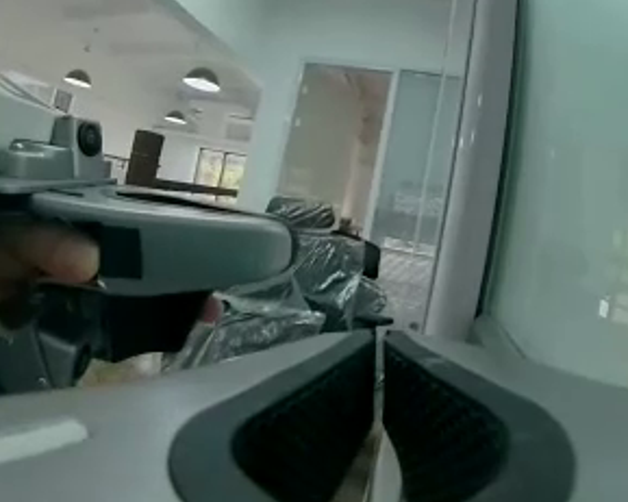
So how far away from us is the surface at x=259, y=179 in this picture, in centimeters? Reply in plain English.
Answer:
In camera coordinates, the surface at x=259, y=179 has a depth of 327.3 cm.
The surface at x=379, y=83 or the surface at x=305, y=320: which one is nearer the camera? Reply in plain English.
Answer:
Measured from the camera, the closer of the surface at x=379, y=83 and the surface at x=305, y=320 is the surface at x=305, y=320.
If you measured from the camera, would the surface at x=324, y=74 or the surface at x=474, y=68 be closer? Reply in plain English.
Answer:
The nearer to the camera, of the surface at x=324, y=74 and the surface at x=474, y=68, is the surface at x=474, y=68.
Which is nearer to the camera, would you say: the surface at x=455, y=244 or the surface at x=298, y=327? Reply in plain English.
Answer:
Weighing the surface at x=455, y=244 against the surface at x=298, y=327 for camera distance, the nearer is the surface at x=455, y=244.
Checking: how far is the surface at x=474, y=68 from the surface at x=379, y=83, in centimeters? Reply in plain English.
Answer:
Taking depth into account, the surface at x=474, y=68 and the surface at x=379, y=83 are 318.4 cm apart.
Estimate, in the real 3D scene, the distance from the surface at x=298, y=327 to the surface at x=259, y=179. Measure in centimeters. Reply in plain English.
Answer:
Measured in 3D, the distance from the surface at x=298, y=327 to the surface at x=259, y=179 is 240.0 cm.
